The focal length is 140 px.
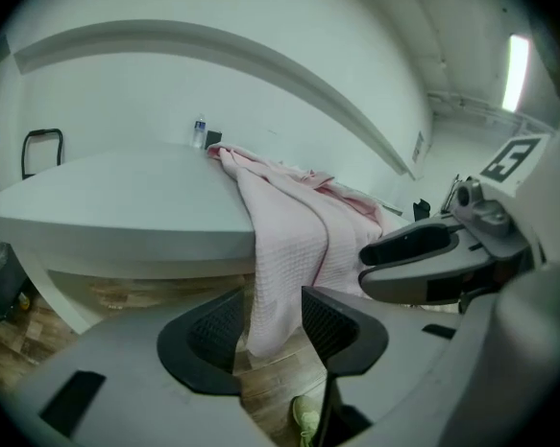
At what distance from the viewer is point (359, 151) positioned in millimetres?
1469

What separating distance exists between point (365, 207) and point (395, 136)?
6.845 feet

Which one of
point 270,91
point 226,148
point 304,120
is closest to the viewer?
point 226,148

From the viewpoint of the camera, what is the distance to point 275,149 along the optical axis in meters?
1.042

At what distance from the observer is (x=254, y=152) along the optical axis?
98.1 cm

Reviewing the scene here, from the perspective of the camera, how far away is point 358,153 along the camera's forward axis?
1485mm

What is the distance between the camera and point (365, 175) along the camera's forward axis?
5.634 ft

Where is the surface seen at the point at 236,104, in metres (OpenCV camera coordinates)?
(-0.278, -0.786, 0.761)

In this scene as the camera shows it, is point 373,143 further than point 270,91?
Yes

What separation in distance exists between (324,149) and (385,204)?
2.486 ft

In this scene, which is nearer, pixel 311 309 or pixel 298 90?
pixel 311 309

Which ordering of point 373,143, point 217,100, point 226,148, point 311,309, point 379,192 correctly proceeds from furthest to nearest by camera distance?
1. point 379,192
2. point 373,143
3. point 217,100
4. point 226,148
5. point 311,309

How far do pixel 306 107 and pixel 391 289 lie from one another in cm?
133.2

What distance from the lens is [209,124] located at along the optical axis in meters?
0.754

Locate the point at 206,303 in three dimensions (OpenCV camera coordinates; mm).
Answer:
(-39, 43, 66)

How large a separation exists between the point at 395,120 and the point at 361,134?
605 mm

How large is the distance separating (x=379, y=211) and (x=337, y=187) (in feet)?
0.381

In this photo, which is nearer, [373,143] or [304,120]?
[304,120]

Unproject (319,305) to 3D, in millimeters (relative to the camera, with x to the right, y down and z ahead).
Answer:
(23, 47, 76)

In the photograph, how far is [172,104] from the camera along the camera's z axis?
581 mm

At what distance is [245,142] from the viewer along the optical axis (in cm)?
91.8

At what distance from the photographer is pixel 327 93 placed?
933mm

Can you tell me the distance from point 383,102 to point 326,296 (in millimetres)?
2029
